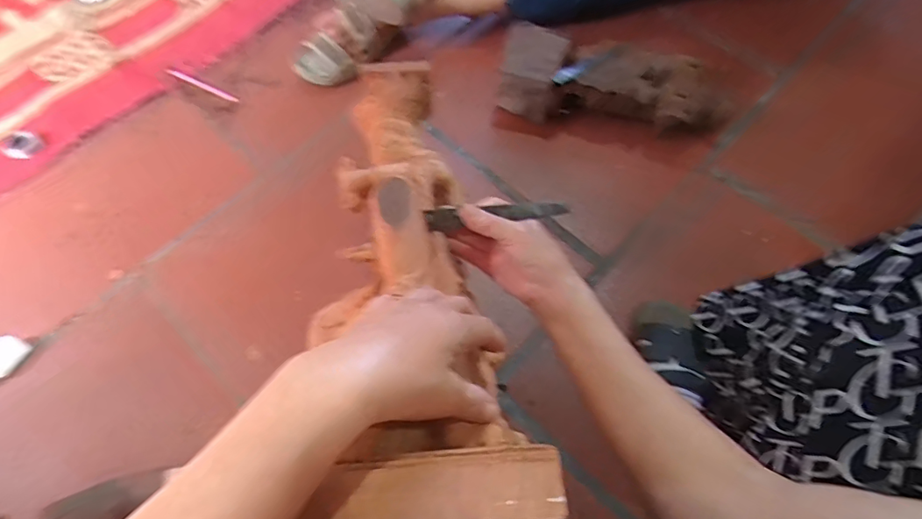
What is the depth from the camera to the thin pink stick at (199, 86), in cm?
92.7
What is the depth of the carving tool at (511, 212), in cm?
47.4
